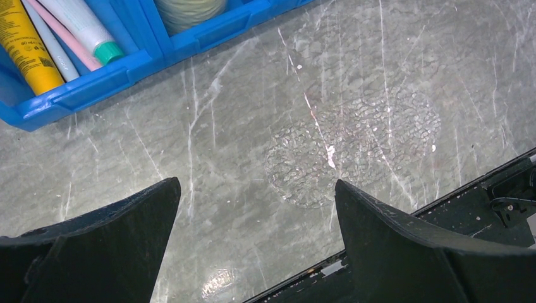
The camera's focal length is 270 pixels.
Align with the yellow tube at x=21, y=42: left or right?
left
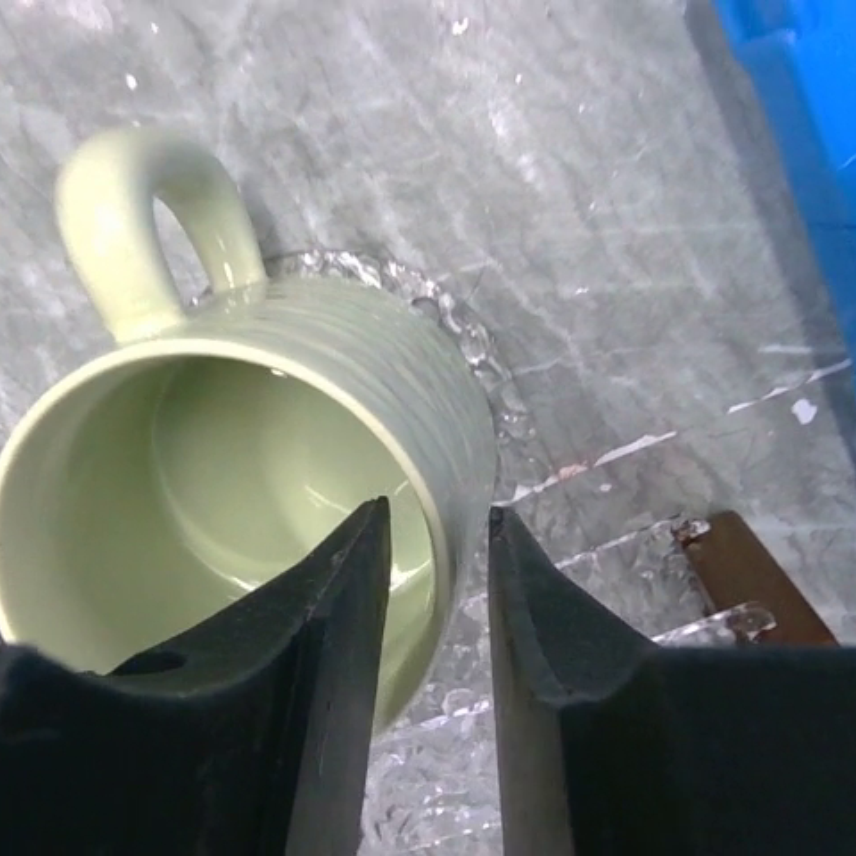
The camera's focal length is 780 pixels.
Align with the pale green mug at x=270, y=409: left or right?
left
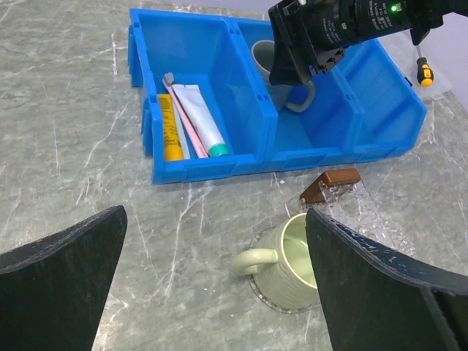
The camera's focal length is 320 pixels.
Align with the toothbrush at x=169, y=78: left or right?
left
